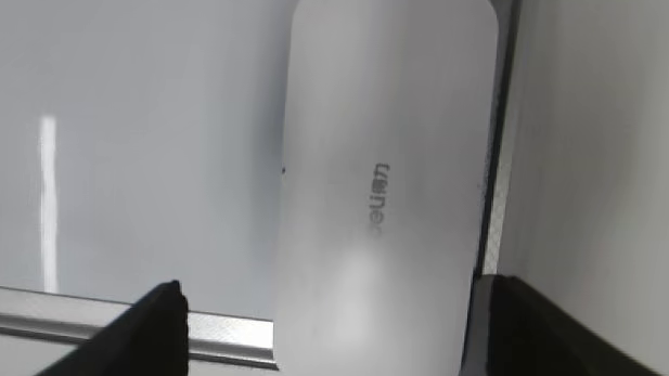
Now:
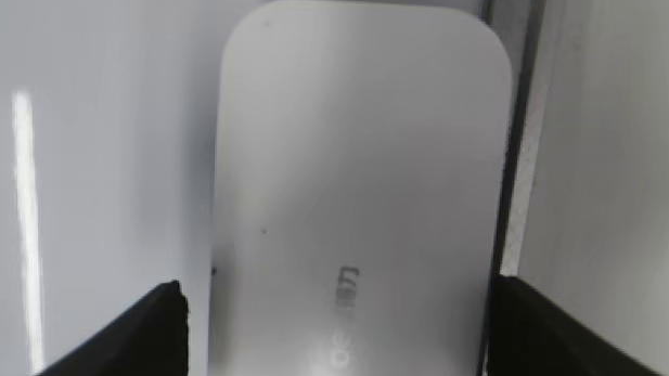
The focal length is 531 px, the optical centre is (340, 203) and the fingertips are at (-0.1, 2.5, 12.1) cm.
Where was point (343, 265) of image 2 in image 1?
[378, 163]
